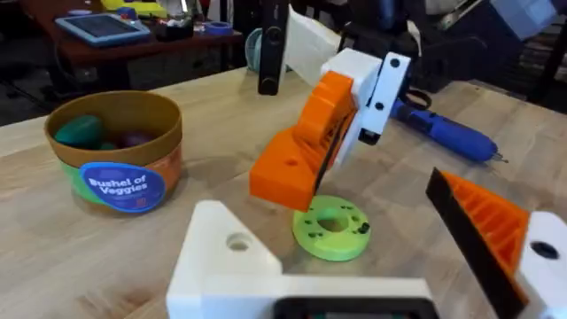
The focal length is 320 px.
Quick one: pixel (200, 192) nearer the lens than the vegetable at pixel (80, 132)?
nope

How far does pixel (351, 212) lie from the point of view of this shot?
Its depth is about 38.2 cm.

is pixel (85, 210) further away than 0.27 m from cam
yep

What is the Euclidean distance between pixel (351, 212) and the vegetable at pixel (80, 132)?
Roughly 31.5 cm.

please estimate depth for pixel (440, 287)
About 33.2 cm from the camera.

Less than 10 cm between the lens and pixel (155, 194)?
nope

